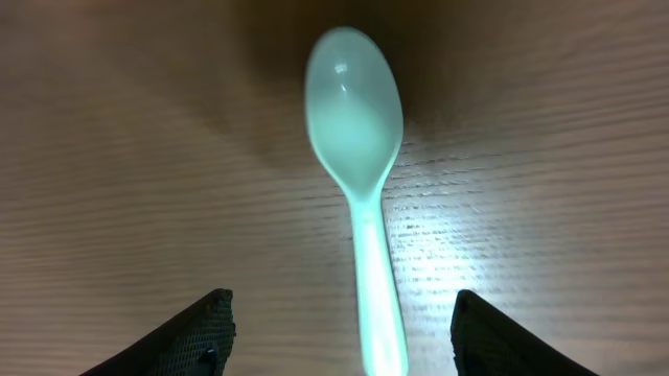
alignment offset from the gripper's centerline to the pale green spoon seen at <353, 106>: 0.2 in to the right, 1.9 in up
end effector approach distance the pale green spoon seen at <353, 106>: 1.5 in
